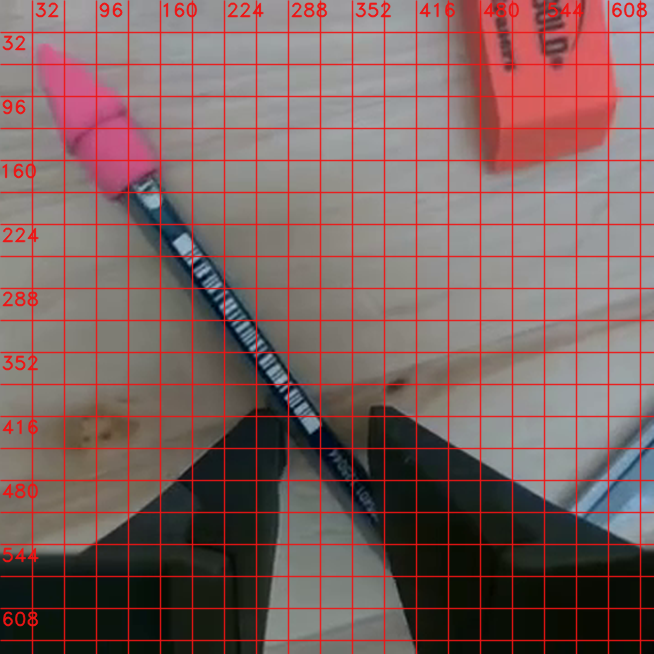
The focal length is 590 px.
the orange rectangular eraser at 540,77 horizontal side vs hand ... right
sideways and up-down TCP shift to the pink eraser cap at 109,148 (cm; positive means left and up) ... 3.7, 5.1
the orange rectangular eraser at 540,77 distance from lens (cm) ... 9.6
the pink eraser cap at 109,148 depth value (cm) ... 9.6
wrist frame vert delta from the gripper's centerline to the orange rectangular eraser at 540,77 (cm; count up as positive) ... 6.2
